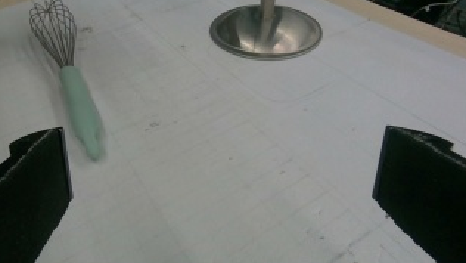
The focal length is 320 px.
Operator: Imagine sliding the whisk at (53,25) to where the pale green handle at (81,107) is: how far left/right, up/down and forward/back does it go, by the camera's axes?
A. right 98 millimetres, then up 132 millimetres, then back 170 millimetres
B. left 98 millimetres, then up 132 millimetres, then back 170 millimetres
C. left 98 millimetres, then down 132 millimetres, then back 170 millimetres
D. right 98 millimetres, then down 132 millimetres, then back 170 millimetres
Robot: D.
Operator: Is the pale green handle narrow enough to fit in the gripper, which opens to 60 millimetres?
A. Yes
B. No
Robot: A.
